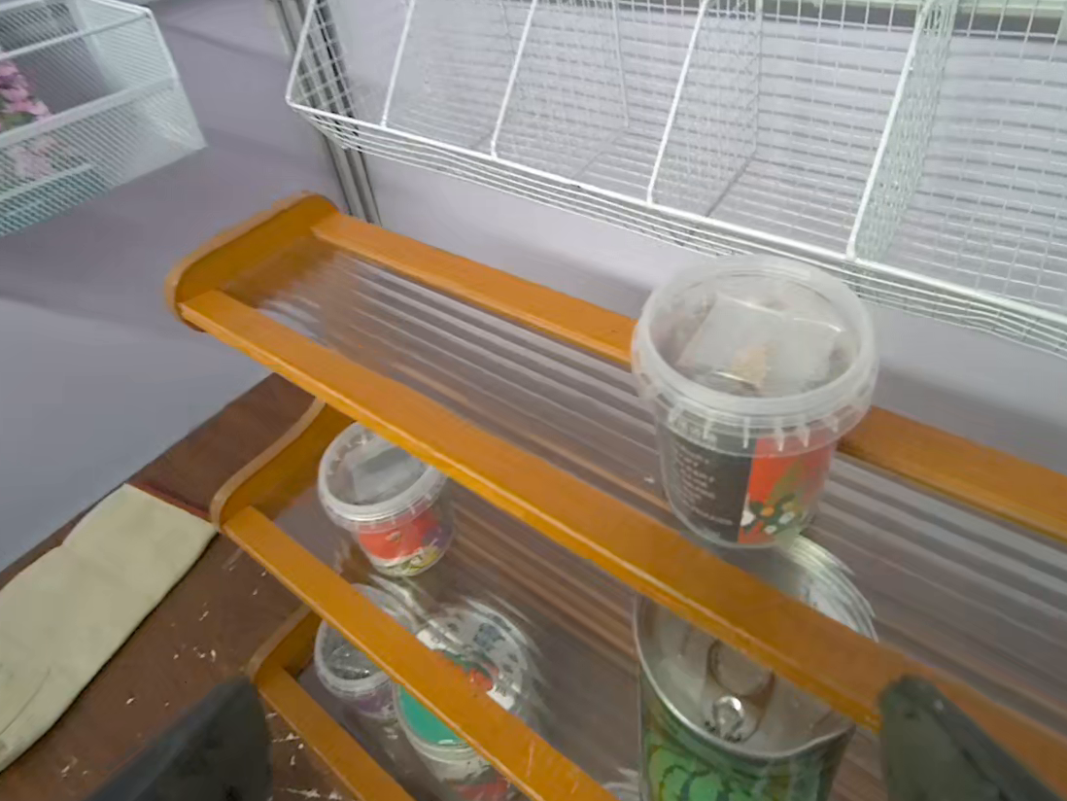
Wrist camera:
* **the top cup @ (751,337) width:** 6.0 cm
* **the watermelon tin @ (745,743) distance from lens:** 18.5 cm
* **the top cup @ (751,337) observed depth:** 19.4 cm
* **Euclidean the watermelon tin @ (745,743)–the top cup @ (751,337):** 10.8 cm
